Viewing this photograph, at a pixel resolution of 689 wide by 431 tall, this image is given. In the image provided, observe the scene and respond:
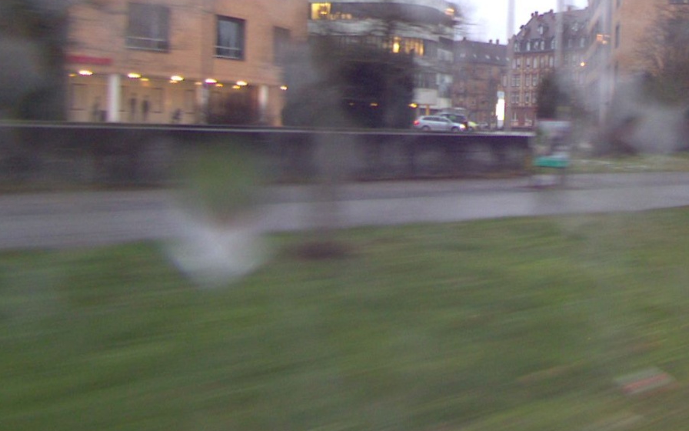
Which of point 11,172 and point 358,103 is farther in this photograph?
point 358,103

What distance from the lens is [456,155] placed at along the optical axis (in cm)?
1526

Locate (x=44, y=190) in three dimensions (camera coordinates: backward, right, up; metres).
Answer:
(-11.24, -4.02, 0.37)

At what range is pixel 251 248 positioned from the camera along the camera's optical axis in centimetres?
673

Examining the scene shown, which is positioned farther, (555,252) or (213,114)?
(213,114)

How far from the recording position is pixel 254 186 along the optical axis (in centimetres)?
1215

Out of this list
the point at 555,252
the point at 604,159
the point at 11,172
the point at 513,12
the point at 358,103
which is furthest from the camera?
the point at 513,12

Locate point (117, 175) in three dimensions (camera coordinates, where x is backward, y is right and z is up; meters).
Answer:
(-11.99, -3.30, 0.59)

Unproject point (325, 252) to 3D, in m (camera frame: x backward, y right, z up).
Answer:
(-6.34, -0.13, -0.28)

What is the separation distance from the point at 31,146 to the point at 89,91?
34.6 meters

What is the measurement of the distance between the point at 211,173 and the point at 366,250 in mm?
6566

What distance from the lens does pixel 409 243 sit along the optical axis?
23.8 ft

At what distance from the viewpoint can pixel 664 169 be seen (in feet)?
61.6

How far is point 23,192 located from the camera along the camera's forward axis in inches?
421

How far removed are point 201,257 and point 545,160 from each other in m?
9.05

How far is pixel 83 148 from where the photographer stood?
11708 mm

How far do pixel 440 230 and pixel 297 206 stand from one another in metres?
2.67

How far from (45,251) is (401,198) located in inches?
223

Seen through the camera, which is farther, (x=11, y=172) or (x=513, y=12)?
(x=513, y=12)

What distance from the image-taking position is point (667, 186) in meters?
14.1

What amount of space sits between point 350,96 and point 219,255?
1709 cm

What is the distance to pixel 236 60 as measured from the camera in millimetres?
46260

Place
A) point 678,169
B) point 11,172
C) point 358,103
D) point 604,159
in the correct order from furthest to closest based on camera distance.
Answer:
point 358,103
point 604,159
point 678,169
point 11,172
